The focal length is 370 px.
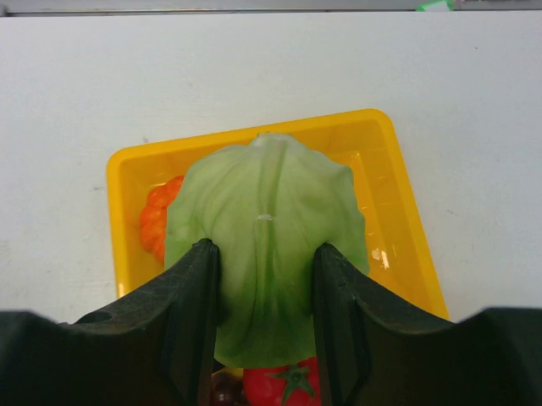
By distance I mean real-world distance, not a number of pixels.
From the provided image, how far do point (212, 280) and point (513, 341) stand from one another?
0.09m

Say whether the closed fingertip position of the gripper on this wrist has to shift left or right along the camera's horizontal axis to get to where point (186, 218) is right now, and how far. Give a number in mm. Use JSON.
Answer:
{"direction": "left", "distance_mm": 31}

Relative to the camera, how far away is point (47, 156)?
372 millimetres

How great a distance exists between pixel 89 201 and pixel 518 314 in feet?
1.26

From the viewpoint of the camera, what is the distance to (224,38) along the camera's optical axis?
0.41 metres

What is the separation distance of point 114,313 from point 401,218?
0.27 metres

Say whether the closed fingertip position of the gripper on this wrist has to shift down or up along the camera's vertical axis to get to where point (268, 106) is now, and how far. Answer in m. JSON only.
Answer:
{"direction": "up", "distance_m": 0.121}

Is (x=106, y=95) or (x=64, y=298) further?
(x=106, y=95)

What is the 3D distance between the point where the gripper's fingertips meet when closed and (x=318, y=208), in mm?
28

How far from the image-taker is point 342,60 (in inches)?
16.08

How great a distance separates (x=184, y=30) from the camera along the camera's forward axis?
416 millimetres

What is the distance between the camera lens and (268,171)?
13.7cm

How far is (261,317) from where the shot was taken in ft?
0.43

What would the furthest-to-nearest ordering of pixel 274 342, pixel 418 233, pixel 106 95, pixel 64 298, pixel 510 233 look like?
pixel 106 95 > pixel 510 233 > pixel 64 298 > pixel 418 233 > pixel 274 342

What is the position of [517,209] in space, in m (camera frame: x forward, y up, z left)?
(0.366, -0.006, -0.248)

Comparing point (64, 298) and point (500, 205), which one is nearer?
point (64, 298)

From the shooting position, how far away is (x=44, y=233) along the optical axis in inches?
13.82

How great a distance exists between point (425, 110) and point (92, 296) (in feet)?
1.26

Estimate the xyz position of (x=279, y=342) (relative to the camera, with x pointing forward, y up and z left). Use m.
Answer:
(0.135, -0.051, -0.003)

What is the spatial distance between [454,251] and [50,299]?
38.3 cm

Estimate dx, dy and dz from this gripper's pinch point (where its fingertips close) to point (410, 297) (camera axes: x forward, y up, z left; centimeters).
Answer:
(15.8, -6.1, -11.9)

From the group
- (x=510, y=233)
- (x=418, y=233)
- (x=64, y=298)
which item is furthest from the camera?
(x=510, y=233)

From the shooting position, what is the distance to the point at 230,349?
0.437ft

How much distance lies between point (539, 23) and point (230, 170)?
0.48 metres

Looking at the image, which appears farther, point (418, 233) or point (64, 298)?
point (64, 298)

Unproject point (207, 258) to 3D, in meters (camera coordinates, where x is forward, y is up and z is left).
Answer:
(0.119, -0.018, 0.021)

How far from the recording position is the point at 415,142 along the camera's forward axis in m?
0.38
